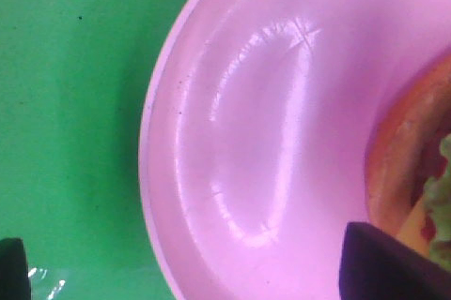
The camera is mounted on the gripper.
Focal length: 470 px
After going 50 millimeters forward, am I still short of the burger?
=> Yes
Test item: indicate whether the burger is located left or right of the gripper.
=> Right
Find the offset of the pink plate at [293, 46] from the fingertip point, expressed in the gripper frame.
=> Right by 48 millimeters, up by 42 millimeters and forward by 81 millimeters
